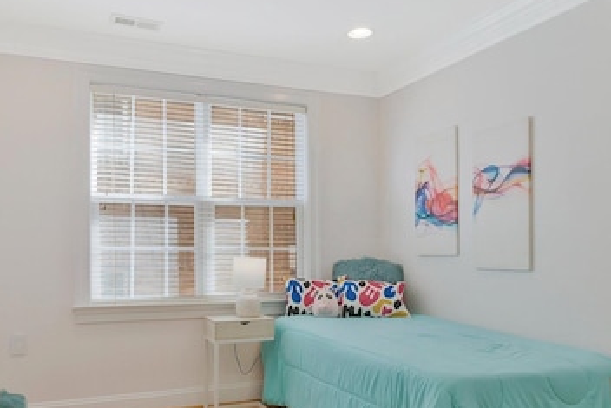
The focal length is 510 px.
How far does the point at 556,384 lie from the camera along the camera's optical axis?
2.10 meters

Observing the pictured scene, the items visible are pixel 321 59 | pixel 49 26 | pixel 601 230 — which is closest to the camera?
pixel 601 230

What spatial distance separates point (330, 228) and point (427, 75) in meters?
1.31

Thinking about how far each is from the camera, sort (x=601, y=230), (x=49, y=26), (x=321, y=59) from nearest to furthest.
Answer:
(x=601, y=230)
(x=49, y=26)
(x=321, y=59)

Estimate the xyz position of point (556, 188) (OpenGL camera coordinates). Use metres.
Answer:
(1.32, 0.06, -2.87)

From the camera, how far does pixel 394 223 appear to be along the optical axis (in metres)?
4.12

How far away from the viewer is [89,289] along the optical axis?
3.23 meters

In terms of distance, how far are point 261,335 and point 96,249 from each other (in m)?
1.26

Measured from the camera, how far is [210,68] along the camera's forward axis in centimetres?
373

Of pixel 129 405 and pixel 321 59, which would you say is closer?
pixel 129 405

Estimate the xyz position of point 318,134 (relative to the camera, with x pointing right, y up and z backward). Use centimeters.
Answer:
(8, 52, -411)

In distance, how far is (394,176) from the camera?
4160 millimetres

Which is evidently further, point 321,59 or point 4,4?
point 321,59

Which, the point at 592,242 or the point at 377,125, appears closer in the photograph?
the point at 592,242

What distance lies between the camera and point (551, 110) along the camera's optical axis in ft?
9.65

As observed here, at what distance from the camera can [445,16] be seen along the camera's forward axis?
334cm

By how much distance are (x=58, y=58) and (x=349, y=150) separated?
223 cm

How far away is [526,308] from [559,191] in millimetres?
666

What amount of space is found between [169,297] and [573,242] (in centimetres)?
249

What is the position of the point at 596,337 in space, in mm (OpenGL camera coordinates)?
(1424, -673, -2584)

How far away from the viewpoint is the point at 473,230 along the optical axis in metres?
3.36

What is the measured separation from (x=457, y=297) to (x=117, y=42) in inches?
112

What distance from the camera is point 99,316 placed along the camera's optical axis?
3229 millimetres
